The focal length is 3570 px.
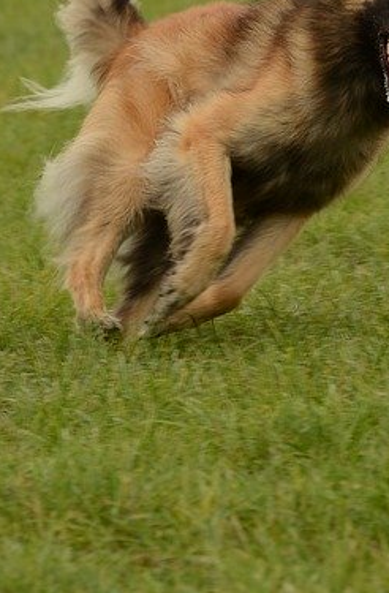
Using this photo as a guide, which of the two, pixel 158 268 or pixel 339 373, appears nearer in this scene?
pixel 339 373

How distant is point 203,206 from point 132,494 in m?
3.31

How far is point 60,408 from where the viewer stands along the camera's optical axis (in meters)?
9.28

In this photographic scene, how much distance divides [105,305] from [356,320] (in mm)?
872

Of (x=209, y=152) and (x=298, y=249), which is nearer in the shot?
(x=209, y=152)

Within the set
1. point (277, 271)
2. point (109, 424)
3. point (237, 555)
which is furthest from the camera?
point (277, 271)

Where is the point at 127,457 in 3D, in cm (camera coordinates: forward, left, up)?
(828, 16, -37)

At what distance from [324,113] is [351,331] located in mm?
704

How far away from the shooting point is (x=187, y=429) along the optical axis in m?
8.78

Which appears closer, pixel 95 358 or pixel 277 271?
pixel 95 358

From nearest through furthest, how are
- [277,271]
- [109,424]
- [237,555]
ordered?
1. [237,555]
2. [109,424]
3. [277,271]

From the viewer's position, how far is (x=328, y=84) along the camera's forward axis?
36.4ft

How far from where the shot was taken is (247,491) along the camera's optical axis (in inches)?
308

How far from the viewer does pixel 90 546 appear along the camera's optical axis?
24.7 ft

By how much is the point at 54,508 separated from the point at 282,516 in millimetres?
552

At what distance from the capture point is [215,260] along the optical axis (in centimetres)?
1100

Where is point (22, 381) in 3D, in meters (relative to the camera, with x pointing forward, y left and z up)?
(10.02, 0.48, -0.24)

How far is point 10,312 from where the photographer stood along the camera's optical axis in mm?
11831

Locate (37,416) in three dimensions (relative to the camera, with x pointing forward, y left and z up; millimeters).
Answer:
(9154, 403, -308)

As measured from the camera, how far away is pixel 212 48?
11727mm

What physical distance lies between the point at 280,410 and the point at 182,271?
2.30 m

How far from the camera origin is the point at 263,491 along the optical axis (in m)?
7.80

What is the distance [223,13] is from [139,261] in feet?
2.90
